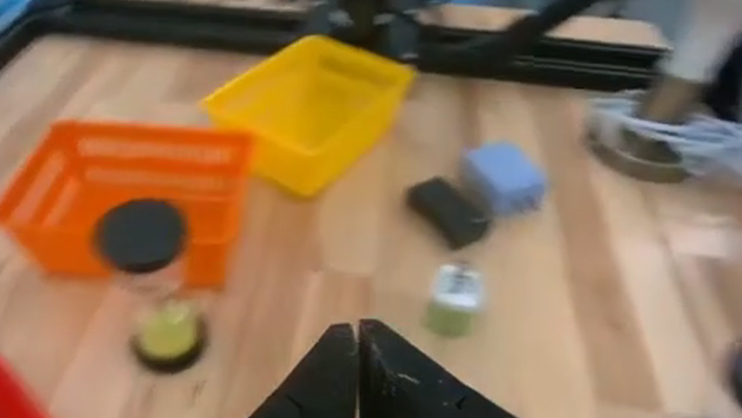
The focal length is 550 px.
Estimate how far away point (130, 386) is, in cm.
31.8
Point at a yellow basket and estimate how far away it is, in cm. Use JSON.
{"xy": [314, 101], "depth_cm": 52.3}
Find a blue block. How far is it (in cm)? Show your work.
Pixel: (504, 182)
Opposite edges: (473, 150), (531, 208)
Apparent size = sqrt((531 - 473)**2 + (208 - 150)**2) = 82 px
Physical size ~ 6.5 cm
Depth = focal length * physical size / apparent size = 550 * 6.5 / 82 = 43.6 cm
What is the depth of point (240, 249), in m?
0.395
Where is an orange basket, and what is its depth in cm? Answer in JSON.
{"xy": [101, 165], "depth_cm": 42.0}
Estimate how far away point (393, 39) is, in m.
0.559
